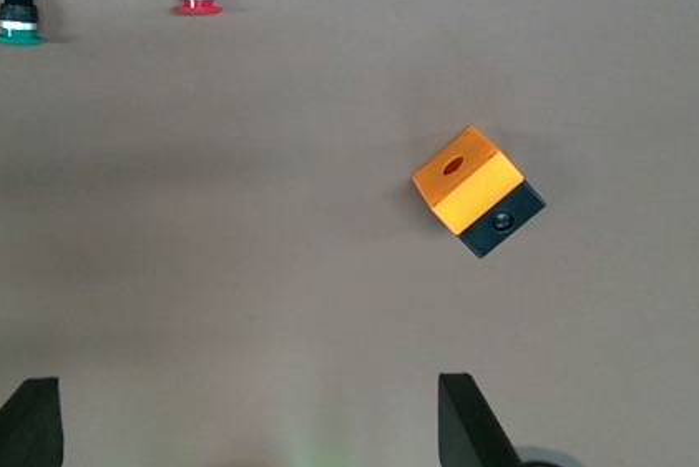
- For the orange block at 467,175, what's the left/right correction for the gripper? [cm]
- 16 centimetres to the right.
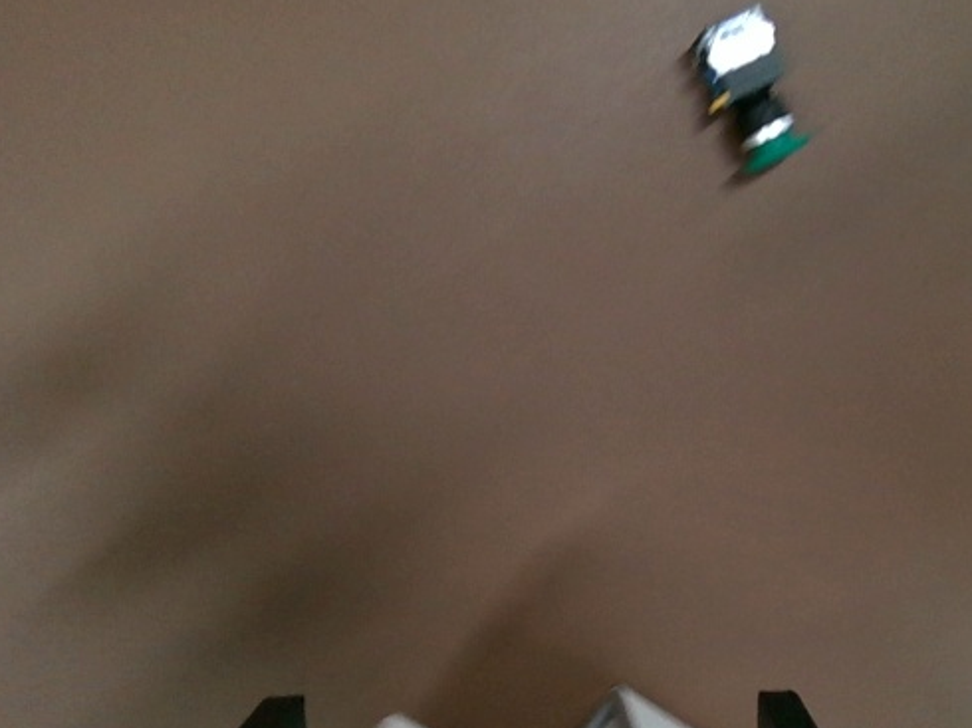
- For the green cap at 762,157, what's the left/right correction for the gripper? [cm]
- 11 centimetres to the right.
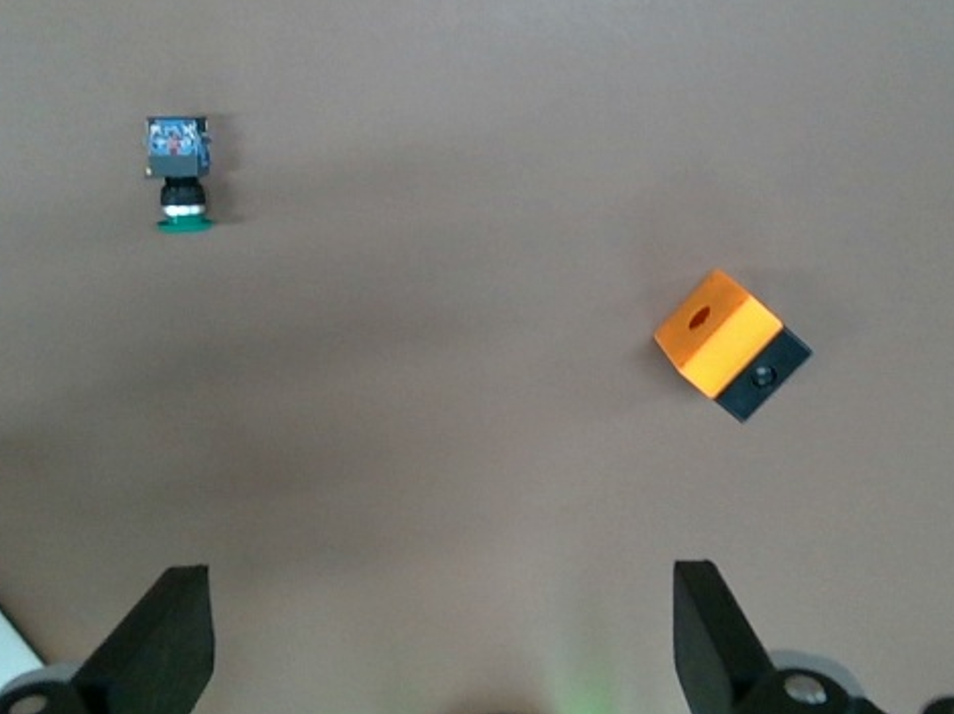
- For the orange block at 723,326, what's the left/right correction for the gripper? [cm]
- 17 centimetres to the right.
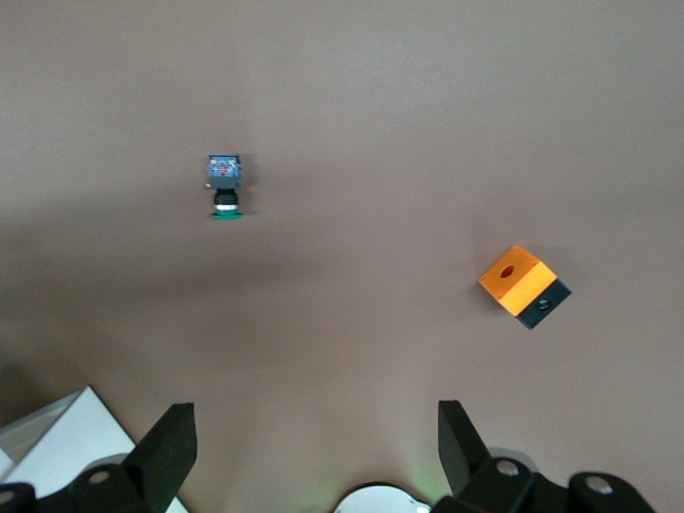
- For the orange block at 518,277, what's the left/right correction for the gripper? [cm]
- 23 centimetres to the right.
